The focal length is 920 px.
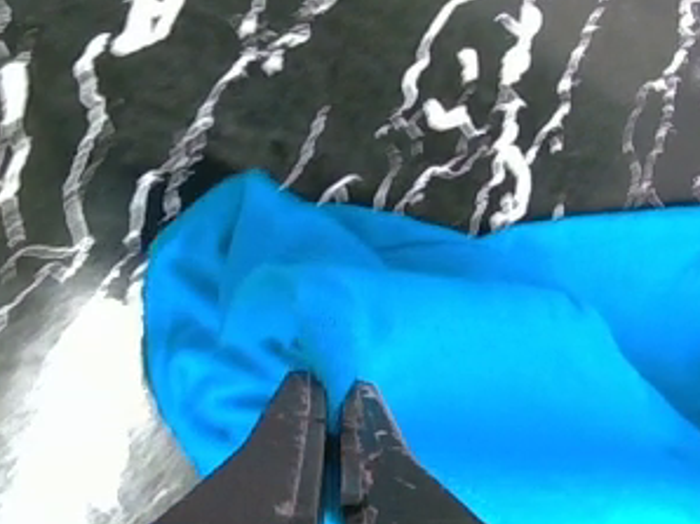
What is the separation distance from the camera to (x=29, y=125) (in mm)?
273

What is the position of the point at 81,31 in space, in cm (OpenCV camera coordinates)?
(-8.1, -6.9, 27.6)

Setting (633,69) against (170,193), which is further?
(633,69)

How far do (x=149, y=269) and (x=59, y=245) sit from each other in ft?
0.093

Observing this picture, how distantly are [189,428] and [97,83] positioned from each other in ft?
0.368

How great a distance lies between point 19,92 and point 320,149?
0.318ft

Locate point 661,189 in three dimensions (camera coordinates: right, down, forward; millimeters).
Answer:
(125, -29, 370)

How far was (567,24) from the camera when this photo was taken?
34.4cm

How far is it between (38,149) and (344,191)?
101 mm

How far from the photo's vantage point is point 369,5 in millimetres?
312

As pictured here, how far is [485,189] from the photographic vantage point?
0.337 metres

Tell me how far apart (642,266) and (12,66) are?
240 millimetres

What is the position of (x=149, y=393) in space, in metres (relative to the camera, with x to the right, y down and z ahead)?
(-0.065, 0.043, 0.296)

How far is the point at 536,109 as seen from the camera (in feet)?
1.124

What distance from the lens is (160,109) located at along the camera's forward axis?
0.944 feet

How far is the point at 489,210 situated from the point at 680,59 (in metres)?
0.105

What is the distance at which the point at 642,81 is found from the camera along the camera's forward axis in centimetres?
36.0

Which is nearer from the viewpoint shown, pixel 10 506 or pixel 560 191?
pixel 10 506

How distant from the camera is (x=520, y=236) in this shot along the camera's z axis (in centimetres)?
34.3

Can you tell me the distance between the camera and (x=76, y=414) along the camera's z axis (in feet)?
0.943
